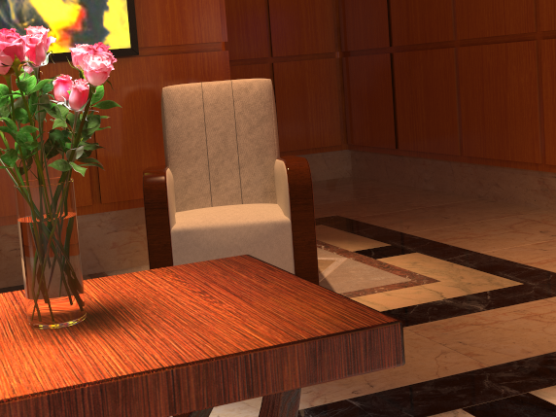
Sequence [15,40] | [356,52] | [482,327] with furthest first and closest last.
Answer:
[356,52] > [482,327] > [15,40]

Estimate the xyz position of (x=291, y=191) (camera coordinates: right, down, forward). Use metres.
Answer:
(0.06, -0.07, 3.75)

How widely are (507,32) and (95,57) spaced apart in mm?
4418

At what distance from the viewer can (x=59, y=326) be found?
1.69 meters

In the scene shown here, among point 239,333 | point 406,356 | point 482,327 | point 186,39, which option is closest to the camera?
point 239,333

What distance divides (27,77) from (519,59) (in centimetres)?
434

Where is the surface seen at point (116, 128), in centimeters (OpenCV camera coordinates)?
(-85, -42, 445)

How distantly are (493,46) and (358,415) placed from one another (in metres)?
3.70

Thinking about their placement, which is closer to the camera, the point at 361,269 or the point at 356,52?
the point at 361,269

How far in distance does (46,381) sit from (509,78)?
4.68 meters

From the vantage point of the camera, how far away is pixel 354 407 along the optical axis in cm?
260

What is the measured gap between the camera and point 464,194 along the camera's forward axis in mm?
6250

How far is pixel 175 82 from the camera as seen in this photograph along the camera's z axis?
4559mm

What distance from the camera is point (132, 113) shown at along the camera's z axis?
4478mm

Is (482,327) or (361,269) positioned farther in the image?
(361,269)

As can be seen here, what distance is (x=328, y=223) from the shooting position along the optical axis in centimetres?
554

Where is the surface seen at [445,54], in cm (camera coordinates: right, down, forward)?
(117, -108, 612)

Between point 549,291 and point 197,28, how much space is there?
7.22ft

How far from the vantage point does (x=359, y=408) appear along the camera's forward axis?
259cm

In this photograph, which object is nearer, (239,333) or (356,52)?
(239,333)

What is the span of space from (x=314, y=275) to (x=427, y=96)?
295cm

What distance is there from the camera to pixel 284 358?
152cm

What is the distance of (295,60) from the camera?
23.9 feet
